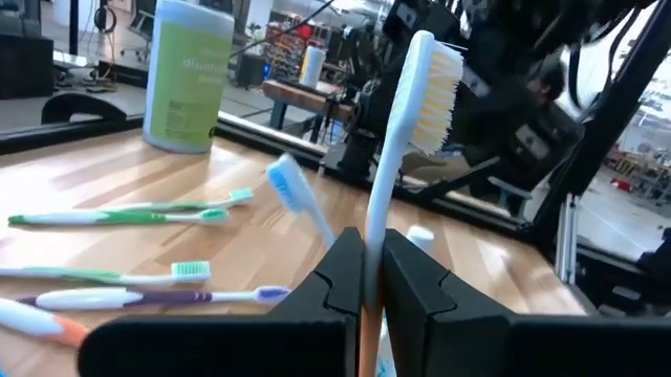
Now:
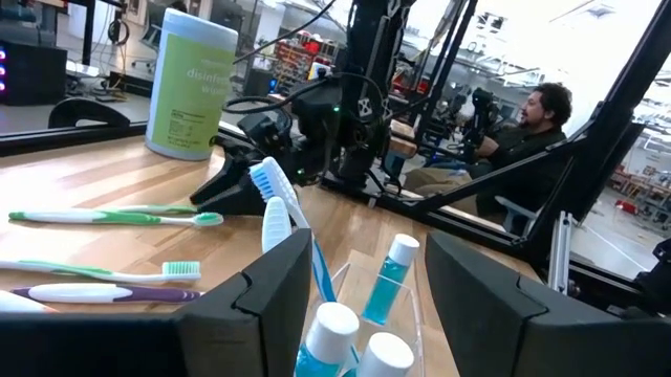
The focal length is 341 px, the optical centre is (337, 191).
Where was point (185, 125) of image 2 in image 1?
[183, 116]
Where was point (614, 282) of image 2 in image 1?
[620, 264]
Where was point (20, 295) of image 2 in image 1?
[27, 305]
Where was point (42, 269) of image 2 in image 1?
[48, 276]
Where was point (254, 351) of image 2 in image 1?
on the gripper
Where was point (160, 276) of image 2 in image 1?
[170, 278]
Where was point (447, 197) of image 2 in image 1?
[452, 183]
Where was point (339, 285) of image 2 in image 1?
hidden
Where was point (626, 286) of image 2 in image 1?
[632, 268]
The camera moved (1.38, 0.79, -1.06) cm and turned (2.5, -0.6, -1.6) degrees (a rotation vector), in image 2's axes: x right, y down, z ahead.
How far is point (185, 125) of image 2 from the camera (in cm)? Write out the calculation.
Same point in image 1: (183, 116)
Lens distortion: small
Corrected for the turn = (183, 116) rotated by (-2.5, 0.6, 1.6) degrees = (191, 128)
Disparity in x = 191 - 185 = 6 px, too small to triangulate
Depth by eye: about 56.2 cm
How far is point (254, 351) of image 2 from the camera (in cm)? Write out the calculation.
Same point in image 1: it moves with the camera, so can't triangulate
Depth by eye: about 5.5 cm
